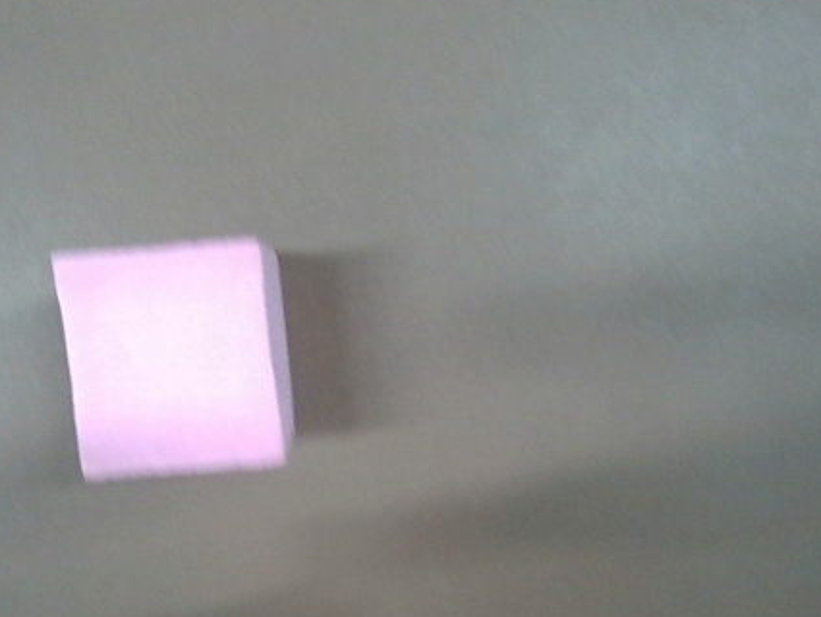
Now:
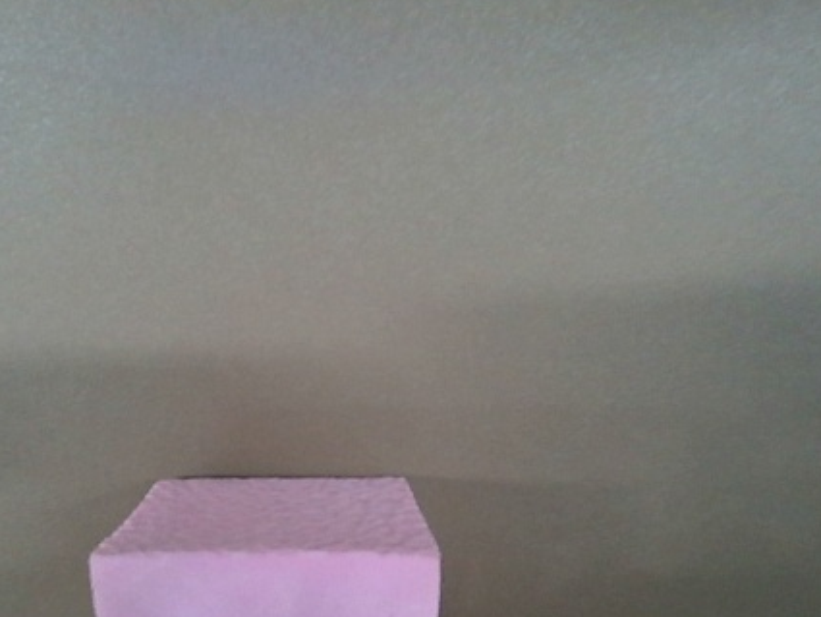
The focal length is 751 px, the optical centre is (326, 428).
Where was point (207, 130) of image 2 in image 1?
out of view
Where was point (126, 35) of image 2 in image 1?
out of view
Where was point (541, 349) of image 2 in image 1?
out of view
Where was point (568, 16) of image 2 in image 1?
out of view
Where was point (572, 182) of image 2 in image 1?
out of view
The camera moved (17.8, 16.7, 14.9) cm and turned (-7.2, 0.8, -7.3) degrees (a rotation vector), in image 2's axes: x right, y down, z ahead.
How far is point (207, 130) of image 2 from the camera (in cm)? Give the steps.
In image 1: out of view, so can't triangulate
Depth ≈ 15.6 cm
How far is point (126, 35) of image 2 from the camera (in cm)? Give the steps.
In image 1: out of view, so can't triangulate
Depth ≈ 15.1 cm
